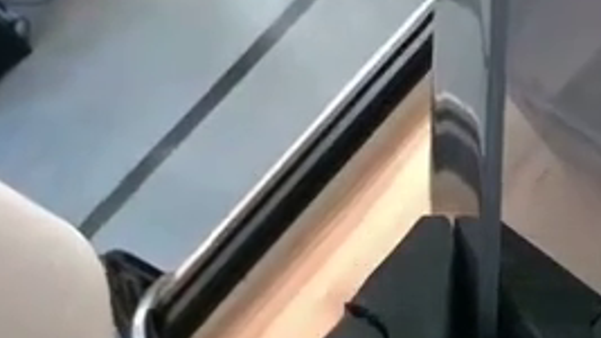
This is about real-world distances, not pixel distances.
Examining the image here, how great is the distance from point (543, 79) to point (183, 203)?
162.6 cm

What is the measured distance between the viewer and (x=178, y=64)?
2.228m

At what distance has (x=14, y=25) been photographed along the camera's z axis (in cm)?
288.4

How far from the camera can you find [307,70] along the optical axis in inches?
74.71

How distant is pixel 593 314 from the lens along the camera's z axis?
2.79 inches

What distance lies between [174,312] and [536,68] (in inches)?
9.56

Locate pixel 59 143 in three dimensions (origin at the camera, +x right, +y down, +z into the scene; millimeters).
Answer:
(-728, -84, 2355)

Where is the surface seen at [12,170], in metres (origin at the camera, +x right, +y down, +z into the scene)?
(-0.889, -0.002, 2.419)

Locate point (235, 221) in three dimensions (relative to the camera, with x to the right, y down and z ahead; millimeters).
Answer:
(-36, 30, 436)

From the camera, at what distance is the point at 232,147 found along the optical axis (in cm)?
190.2

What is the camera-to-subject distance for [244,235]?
434 mm

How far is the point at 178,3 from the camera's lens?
2.403 m

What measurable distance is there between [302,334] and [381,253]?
0.196ft

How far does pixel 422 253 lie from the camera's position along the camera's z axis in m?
0.090

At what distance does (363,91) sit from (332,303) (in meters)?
0.128

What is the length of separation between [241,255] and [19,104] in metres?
2.392

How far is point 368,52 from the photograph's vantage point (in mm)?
1808
